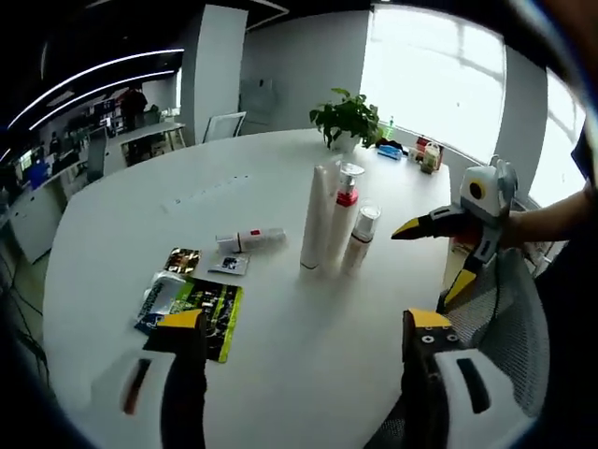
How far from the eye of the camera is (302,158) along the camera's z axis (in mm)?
791

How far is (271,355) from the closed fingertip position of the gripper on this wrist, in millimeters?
133

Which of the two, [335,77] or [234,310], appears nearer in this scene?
[234,310]

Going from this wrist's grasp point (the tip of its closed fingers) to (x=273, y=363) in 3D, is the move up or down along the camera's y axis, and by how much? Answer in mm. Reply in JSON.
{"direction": "down", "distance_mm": 113}

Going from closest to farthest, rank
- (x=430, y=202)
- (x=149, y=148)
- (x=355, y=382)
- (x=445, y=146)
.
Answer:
(x=355, y=382), (x=430, y=202), (x=445, y=146), (x=149, y=148)

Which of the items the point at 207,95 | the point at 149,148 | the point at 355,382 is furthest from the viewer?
the point at 149,148

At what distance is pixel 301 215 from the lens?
442 millimetres

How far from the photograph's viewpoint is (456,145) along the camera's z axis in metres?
1.578

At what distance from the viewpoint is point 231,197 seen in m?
0.477

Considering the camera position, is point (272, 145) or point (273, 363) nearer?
point (273, 363)

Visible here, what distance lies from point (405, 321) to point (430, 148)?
1.128 metres

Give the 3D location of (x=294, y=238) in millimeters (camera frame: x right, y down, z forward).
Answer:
(-15, 27, 379)

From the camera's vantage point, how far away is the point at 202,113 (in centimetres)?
214.3

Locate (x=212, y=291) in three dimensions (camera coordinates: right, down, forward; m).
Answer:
(-0.132, 0.098, 0.255)

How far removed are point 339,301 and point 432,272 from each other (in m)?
0.216

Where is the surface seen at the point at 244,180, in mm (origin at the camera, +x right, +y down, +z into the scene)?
(-176, -133, 569)

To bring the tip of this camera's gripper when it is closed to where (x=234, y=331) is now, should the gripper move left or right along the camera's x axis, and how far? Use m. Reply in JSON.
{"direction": "left", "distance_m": 0.085}

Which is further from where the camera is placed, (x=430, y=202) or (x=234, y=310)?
(x=430, y=202)

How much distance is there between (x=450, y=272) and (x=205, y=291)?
5.932 ft

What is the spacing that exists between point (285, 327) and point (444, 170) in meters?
1.494

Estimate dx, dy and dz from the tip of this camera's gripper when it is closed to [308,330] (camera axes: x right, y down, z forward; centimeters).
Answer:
(1.1, 8.8, 10.5)

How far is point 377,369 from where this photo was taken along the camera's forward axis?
0.185 metres

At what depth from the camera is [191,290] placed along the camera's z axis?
0.248 meters

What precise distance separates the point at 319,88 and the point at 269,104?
3.061ft

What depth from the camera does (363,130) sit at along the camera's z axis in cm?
82.9

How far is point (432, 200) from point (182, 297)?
798mm

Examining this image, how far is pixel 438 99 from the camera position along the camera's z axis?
147.4 cm
